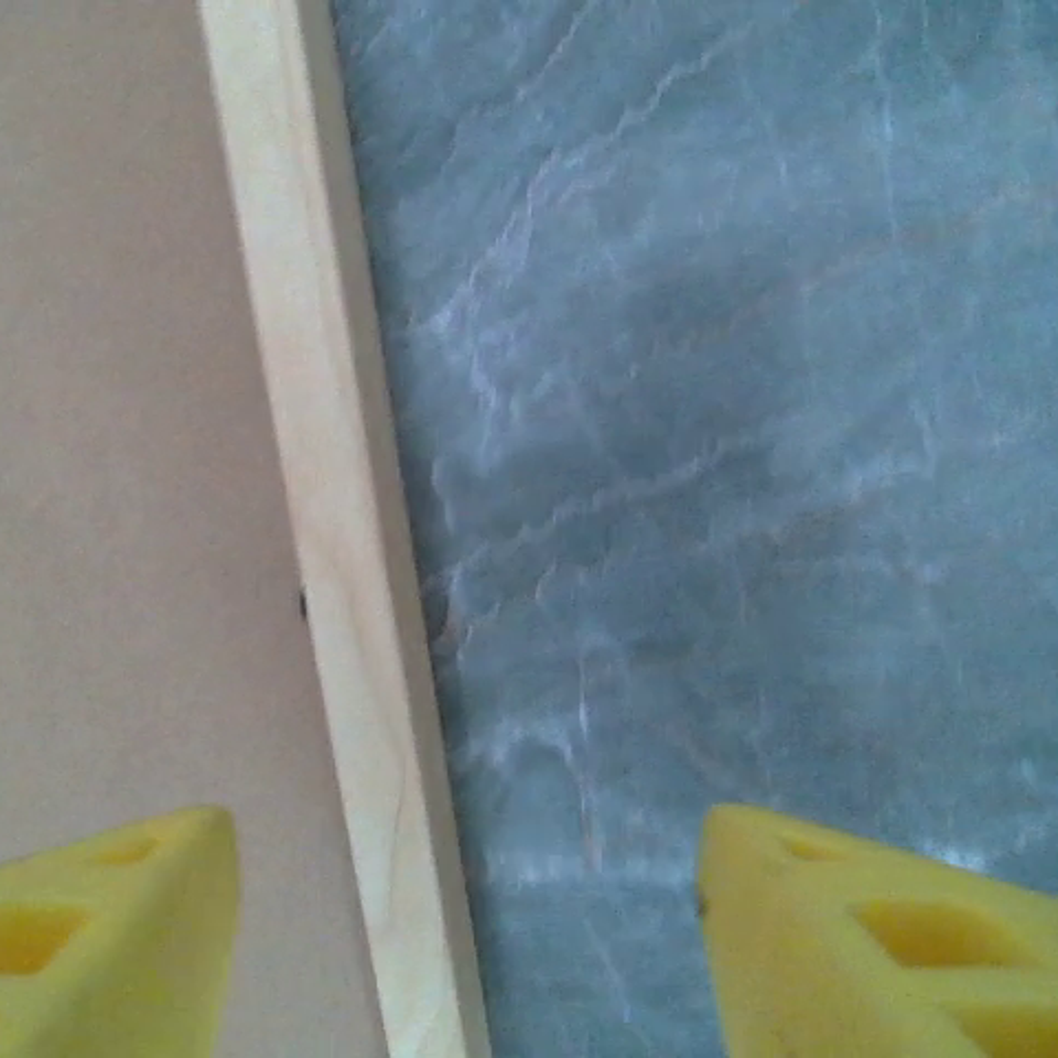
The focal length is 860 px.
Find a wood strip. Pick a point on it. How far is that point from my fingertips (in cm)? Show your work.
Where the fingertips would meet: at (468, 845), depth: about 9.3 cm
Wood strip: at (276, 82), depth: about 12.6 cm
Forward = object depth - fingertip depth = 12.6 - 9.3 = 3.3 cm
Right of the fingertips: about -2.8 cm
Down from the fingertips: about -10.0 cm
Total distance = sqrt(forward^2 + right^2 + down^2) = sqrt(3.3^2 + (-2.8)^2 + (-10.0)^2) = 10.9 cm
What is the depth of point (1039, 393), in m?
0.12
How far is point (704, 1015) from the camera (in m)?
0.16
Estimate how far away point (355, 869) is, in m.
0.15
